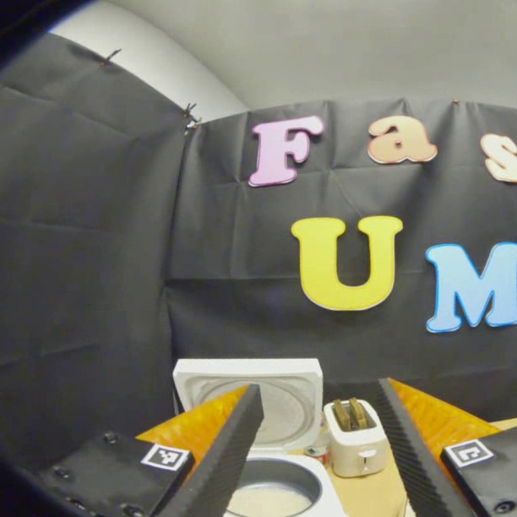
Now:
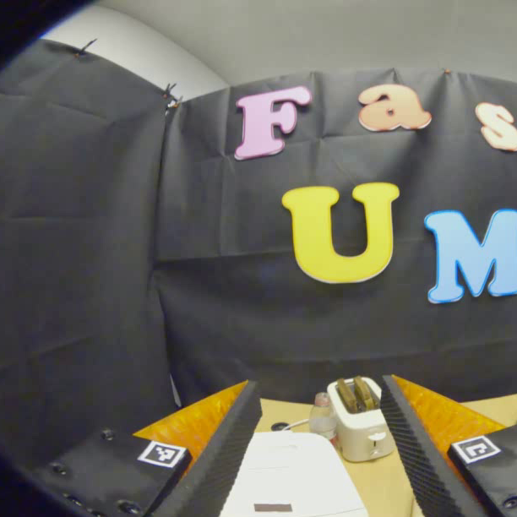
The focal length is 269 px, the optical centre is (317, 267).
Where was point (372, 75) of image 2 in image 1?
[382, 106]
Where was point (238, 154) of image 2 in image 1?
[252, 181]
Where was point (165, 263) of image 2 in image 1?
[177, 281]
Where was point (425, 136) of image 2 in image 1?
[430, 169]
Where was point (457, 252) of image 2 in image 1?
[456, 284]
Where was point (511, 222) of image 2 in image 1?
[511, 255]
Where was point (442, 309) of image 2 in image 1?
[439, 338]
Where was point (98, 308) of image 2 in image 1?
[108, 318]
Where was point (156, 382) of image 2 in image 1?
[160, 393]
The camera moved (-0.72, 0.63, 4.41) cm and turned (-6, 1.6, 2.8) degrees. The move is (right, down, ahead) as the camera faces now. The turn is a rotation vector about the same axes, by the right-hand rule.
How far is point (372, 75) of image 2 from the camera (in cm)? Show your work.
Same point in image 1: (382, 106)
Lens distortion: too large to triangulate
Estimated depth ≈ 79.7 cm
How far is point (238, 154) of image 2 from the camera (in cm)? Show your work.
Same point in image 1: (252, 181)
Lens distortion: too large to triangulate
Estimated depth ≈ 88.9 cm
